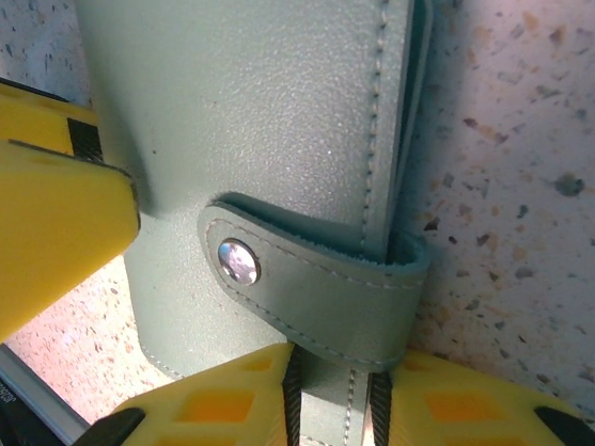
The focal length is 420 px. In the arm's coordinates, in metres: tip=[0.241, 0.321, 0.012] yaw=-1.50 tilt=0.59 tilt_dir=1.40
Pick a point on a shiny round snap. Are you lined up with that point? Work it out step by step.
Shiny round snap: at (237, 261)
Where the gripper would land: (336, 364)
Error right in the picture ≈ -0.013 m
Error up in the picture ≈ 0.028 m
Picture right, in the arm's axes = (cos(yaw), sin(yaw)) = (cos(-1.50), sin(-1.50)) = (0.071, -0.997)
Picture up, in the arm's axes = (-sin(yaw), cos(yaw)) = (0.997, 0.071)
Move = error right × picture right + error up × picture up = -0.013 × (0.071, -0.997) + 0.028 × (0.997, 0.071) = (0.027, 0.015) m
Goal = tip + move = (0.241, 0.321) + (0.027, 0.015) = (0.268, 0.336) m
Distance to move = √(0.027² + 0.015²) = 0.031 m
Lined up (within 0.02 m)? 0.031 ≥ 0.02, so no
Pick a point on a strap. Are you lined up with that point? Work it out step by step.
Strap: at (308, 296)
Where the gripper would land: (336, 364)
Error right in the picture ≈ 0.002 m
Error up in the picture ≈ 0.025 m
Picture right, in the arm's axes = (cos(yaw), sin(yaw)) = (cos(-1.50), sin(-1.50)) = (0.071, -0.997)
Picture up, in the arm's axes = (-sin(yaw), cos(yaw)) = (0.997, 0.071)
Move = error right × picture right + error up × picture up = 0.002 × (0.071, -0.997) + 0.025 × (0.997, 0.071) = (0.025, 0.000) m
Goal = tip + move = (0.241, 0.321) + (0.025, 0.000) = (0.266, 0.321) m
Distance to move = √(0.025² + 0.000²) = 0.025 m
Lined up (within 0.02 m)? 0.025 ≥ 0.02, so no
